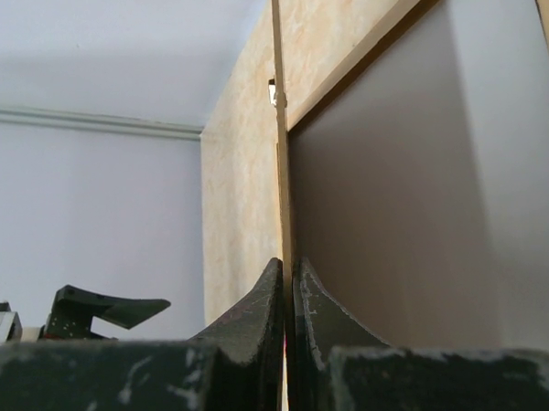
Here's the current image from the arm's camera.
### Taking depth into account, what's the distance between pixel (251, 407) and pixel (288, 319)? (in mm)
~55 mm.

### Tell me the distance from the viewpoint to pixel (263, 184). (in mm)
~547 mm.

### Which is the closer of the two, pixel (218, 121) or pixel (288, 319)?
Pixel (288, 319).

### Compute the depth of pixel (206, 267) in camera coordinates. (in mm)
~883 mm.

### Is pixel (251, 407) further away from the camera than pixel (410, 195)?
Nope.

### Give me the direct distance from pixel (218, 121) to pixel (410, 195). (in mm)
~609 mm.

